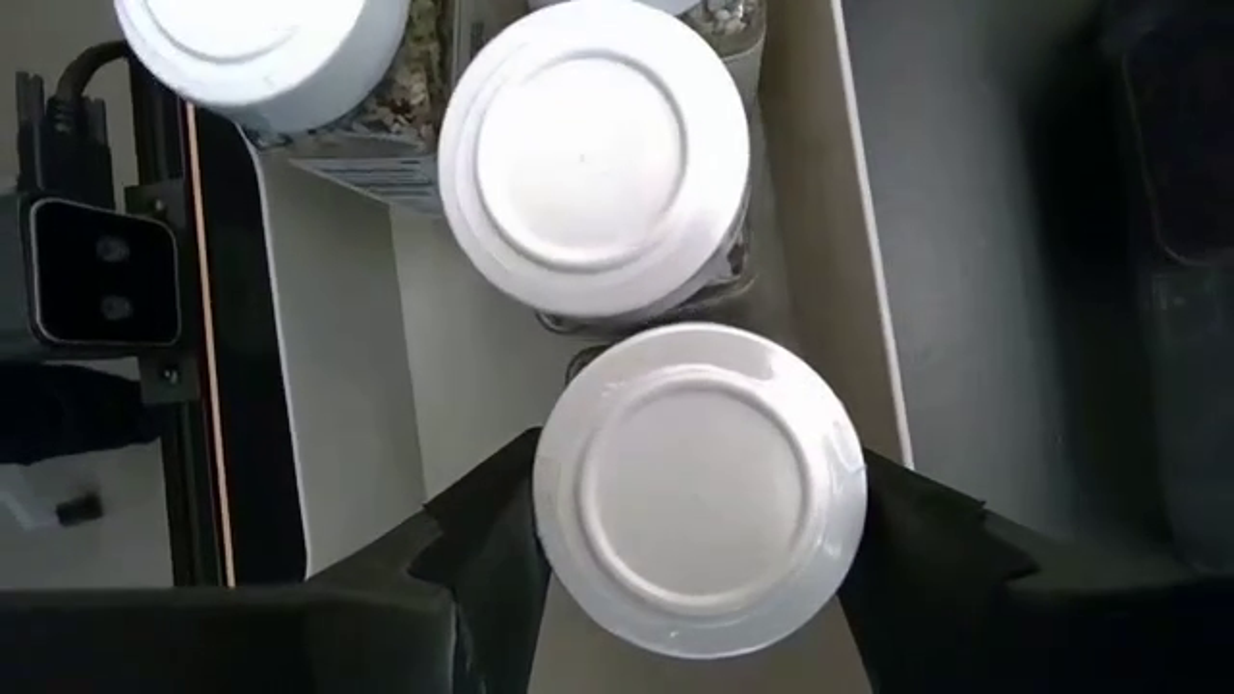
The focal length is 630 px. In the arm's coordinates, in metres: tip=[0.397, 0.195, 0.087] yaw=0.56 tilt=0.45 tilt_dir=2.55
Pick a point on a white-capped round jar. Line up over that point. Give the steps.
White-capped round jar: pixel (700, 465)
Where the gripper would land: (686, 460)
Error right in the image ~ 0.004 m
Error up in the image ~ 0.002 m
Image right, in the arm's axes = (cos(yaw), sin(yaw)) = (cos(0.56), sin(0.56)) = (0.847, 0.531)
Image up, in the arm's axes = (-sin(yaw), cos(yaw)) = (-0.531, 0.847)
Move = error right * image right + error up * image up = 0.004 * (0.847, 0.531) + 0.002 * (-0.531, 0.847) = (0.002, 0.004) m
Goal = tip + move = (0.397, 0.195) + (0.002, 0.004) = (0.399, 0.199) m
Distance to move = sqrt(0.002**2 + 0.004**2) = 0.004 m
Lined up before moving (within 0.02 m)? 0.004 < 0.02, so yes
